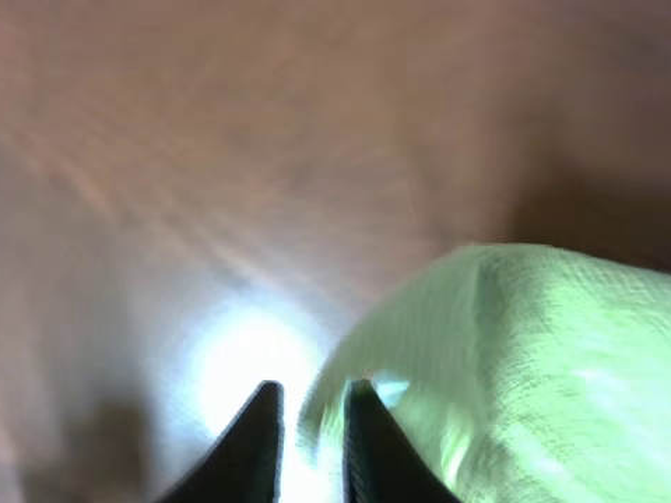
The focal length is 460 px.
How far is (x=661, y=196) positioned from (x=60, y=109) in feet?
1.11

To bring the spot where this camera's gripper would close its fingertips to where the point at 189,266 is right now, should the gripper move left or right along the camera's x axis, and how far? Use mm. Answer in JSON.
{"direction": "left", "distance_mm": 82}

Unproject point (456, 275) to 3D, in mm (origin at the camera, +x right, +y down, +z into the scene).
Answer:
(61, 12, 234)

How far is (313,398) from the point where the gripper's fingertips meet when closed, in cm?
16.6

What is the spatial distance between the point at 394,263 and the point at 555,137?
9.8cm

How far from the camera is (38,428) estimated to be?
0.971 ft

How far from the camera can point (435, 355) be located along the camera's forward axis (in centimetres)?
23.8

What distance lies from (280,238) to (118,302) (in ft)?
0.38

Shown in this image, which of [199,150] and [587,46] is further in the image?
[199,150]

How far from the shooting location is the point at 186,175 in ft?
0.87

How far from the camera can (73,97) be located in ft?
0.91

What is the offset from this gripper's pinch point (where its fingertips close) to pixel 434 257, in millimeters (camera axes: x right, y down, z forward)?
(55, -31, 142)

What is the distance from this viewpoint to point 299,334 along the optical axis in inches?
9.99

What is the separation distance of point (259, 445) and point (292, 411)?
202 millimetres

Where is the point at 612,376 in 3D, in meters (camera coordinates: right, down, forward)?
(0.130, 0.059, 0.218)

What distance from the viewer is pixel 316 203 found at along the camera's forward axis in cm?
24.8

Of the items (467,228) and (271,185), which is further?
(271,185)

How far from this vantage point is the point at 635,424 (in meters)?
0.22

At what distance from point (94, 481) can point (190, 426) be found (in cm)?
8.5

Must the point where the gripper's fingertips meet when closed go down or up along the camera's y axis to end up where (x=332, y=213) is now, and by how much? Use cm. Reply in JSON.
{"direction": "up", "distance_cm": 5.5}

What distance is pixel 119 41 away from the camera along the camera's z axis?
0.886 feet

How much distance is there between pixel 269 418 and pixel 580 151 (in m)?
0.21

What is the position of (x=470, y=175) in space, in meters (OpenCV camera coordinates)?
(0.068, -0.038, 0.231)

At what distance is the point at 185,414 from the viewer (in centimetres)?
27.2

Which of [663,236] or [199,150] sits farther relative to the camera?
[199,150]
